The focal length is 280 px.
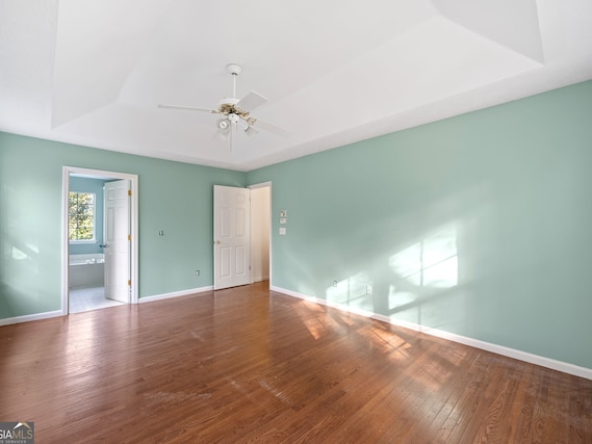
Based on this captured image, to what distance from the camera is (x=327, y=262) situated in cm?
470

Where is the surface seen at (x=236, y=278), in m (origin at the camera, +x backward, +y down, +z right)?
(-6.12, 1.24, -1.30)

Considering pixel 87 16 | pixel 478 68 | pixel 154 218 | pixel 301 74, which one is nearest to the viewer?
pixel 87 16

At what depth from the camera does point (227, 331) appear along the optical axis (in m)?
3.57

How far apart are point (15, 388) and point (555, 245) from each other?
4.92 meters

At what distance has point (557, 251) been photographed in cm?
257

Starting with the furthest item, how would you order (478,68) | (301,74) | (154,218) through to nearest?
(154,218), (301,74), (478,68)

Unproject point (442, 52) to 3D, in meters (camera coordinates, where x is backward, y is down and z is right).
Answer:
(-2.43, -1.50, 1.30)

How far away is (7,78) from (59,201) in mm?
2174

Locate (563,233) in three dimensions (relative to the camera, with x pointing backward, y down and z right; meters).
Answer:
(-2.54, 0.11, 2.49)

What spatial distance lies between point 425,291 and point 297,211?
2.63 m

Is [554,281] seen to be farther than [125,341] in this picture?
No

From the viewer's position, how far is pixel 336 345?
3.13m

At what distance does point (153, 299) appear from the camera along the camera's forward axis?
16.5 ft

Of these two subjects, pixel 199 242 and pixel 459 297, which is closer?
pixel 459 297

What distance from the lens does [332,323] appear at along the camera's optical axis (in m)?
3.82

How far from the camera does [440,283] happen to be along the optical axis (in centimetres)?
331

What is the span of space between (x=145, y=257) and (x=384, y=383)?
437 centimetres

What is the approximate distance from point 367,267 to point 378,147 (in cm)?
177

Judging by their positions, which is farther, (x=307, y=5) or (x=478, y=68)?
(x=478, y=68)

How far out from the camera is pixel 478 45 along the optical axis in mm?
2292

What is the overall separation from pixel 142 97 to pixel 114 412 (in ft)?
10.7

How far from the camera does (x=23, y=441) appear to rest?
70.4 inches
